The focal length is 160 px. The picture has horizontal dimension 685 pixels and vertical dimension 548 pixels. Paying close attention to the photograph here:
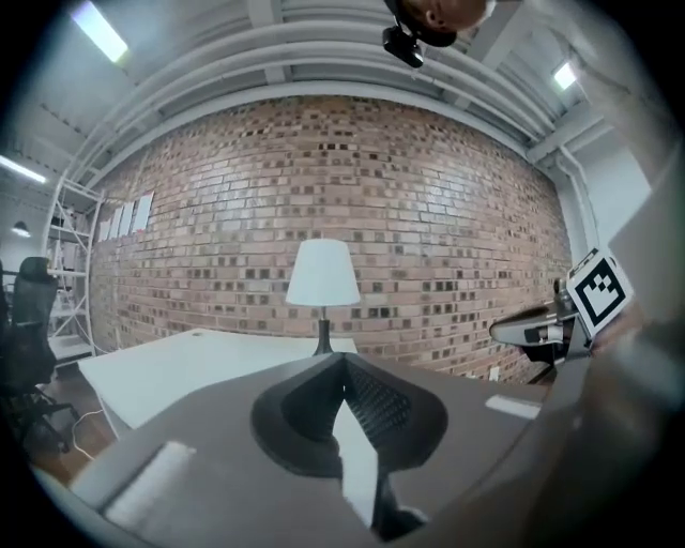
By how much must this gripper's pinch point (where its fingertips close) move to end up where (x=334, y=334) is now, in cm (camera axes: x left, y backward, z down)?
(4.1, -60.4, 22.8)

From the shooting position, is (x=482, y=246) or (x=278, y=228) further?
(x=482, y=246)

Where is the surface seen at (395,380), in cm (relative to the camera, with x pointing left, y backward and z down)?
(-2.6, -6.7, 5.1)

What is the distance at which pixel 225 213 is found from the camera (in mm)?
722

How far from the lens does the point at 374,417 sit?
2.79 inches

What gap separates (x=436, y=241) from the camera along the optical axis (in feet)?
2.56

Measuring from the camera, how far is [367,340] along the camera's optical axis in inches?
28.40

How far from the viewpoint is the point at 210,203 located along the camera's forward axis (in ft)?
2.36

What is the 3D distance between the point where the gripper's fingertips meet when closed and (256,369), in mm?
443

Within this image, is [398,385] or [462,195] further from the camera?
[462,195]

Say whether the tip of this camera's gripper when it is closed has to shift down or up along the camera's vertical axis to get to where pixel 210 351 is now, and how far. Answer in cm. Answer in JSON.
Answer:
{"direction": "down", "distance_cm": 22.7}

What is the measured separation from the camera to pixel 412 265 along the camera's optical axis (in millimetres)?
762

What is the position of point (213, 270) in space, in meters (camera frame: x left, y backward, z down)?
(0.654, -0.698, -0.017)

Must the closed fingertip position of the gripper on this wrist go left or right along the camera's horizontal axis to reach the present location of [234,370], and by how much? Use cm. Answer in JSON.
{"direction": "left", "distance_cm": 31.2}

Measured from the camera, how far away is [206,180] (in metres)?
0.73

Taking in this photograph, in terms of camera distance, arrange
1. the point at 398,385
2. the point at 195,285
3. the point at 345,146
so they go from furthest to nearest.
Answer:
the point at 345,146, the point at 195,285, the point at 398,385

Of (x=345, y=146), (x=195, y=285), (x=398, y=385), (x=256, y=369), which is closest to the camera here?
(x=398, y=385)

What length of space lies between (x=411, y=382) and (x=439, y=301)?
0.85 metres

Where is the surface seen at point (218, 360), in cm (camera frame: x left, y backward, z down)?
(39.5, -40.8, 27.9)

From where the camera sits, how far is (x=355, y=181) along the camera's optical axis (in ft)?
2.54

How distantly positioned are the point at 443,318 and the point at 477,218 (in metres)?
0.67

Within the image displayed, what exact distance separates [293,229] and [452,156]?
1.17 meters

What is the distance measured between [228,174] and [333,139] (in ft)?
2.12

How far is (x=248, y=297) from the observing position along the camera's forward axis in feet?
2.30

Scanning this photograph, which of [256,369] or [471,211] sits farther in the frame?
[471,211]

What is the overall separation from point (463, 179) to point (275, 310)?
1.39 m

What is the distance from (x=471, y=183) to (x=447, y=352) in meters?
1.09
